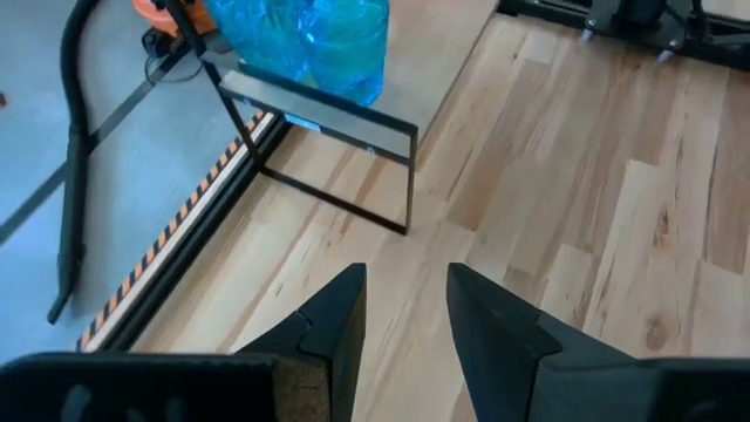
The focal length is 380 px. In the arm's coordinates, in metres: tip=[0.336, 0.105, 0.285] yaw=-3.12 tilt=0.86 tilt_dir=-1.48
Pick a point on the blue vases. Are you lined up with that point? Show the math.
Blue vases: at (316, 42)
Where the gripper would land if lowered straight down: (411, 382)
Gap right in the image ≈ -0.060 m
Gap up in the image ≈ 0.203 m
Image right, in the arm's axes = (cos(yaw), sin(yaw)) = (cos(-3.12), sin(-3.12)) = (-1.000, -0.022)
Image up, in the arm's axes = (-sin(yaw), cos(yaw)) = (0.022, -1.000)
Move = gap right × image right + gap up × image up = -0.060 × (-1.000, -0.022) + 0.203 × (0.022, -1.000) = (0.064, -0.202) m
New position = tip + move = (0.336, 0.105) + (0.064, -0.202) = (0.400, -0.097) m
Length of the move = √(0.064² + (-0.202)²) = 0.212 m
Lined up (within 0.02 m)? 0.212 ≥ 0.02, so no
